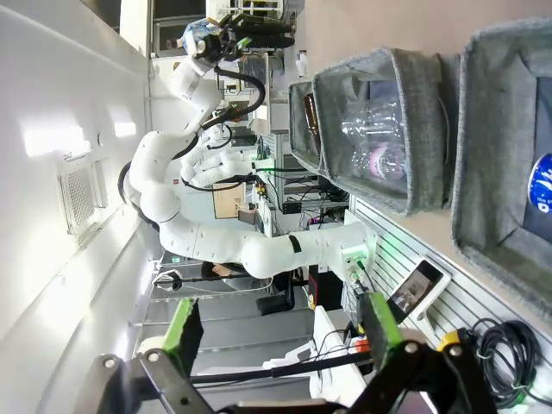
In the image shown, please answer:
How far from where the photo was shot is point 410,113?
32.2cm

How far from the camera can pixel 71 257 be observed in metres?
2.354

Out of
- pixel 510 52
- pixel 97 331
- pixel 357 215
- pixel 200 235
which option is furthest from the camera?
pixel 97 331

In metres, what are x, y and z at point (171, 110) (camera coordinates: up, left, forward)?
(1.871, 1.933, 5.293)

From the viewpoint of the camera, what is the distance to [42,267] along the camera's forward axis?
1.882 meters

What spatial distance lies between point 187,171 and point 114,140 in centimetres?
206.1

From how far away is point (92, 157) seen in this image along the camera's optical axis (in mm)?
2949

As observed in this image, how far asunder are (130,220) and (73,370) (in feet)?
7.946

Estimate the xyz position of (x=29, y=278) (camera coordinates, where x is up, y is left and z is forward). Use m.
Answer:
(-0.476, 1.773, 1.690)

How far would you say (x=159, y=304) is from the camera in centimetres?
428.8

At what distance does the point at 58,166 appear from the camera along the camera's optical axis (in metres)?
2.216

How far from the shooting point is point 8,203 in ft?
4.973

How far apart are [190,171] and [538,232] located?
227.2 centimetres

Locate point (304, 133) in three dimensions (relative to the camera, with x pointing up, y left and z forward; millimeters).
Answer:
(243, -87, 932)

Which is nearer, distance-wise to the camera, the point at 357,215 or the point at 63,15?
the point at 357,215

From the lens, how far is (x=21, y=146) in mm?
1672

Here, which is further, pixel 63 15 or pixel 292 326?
pixel 292 326

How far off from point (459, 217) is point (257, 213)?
2866mm

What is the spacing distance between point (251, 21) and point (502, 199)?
4748 mm

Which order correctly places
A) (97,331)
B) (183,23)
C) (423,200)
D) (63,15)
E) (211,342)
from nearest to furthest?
(423,200) < (63,15) < (97,331) < (211,342) < (183,23)

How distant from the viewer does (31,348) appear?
1521mm

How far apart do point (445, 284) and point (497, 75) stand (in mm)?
452

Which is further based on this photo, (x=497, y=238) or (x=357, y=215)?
(x=357, y=215)
